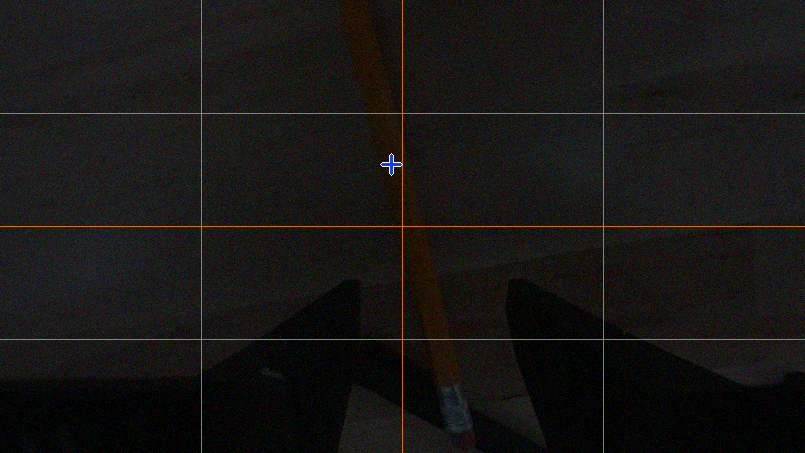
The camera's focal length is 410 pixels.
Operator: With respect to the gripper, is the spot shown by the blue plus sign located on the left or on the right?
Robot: left
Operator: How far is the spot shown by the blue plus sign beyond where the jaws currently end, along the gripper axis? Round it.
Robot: approximately 1 centimetre
